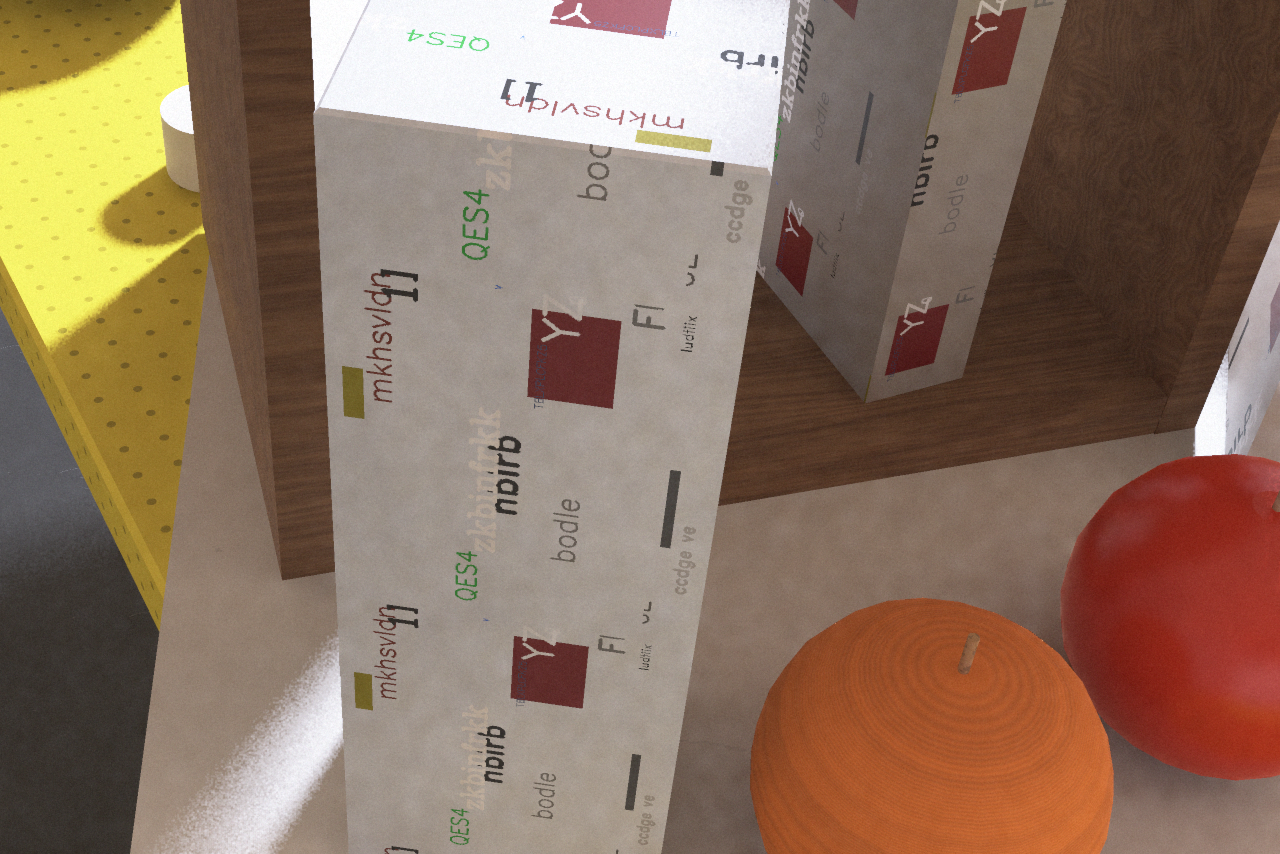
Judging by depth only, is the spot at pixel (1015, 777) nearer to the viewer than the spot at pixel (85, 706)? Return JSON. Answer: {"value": true}
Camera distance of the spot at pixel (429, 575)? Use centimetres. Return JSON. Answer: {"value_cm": 32.8}
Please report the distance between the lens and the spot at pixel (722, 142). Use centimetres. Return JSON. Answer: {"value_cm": 26.4}
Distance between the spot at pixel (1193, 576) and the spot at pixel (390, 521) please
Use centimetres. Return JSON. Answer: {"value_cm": 18.7}
